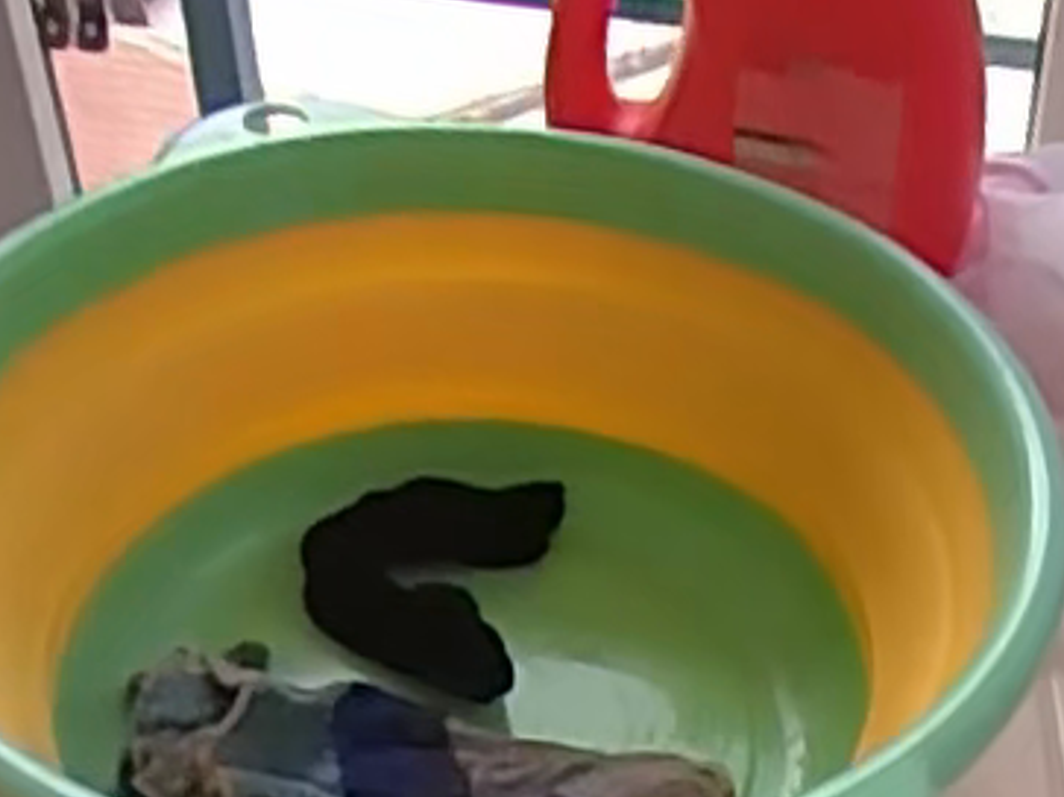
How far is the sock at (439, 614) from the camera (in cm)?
68.7
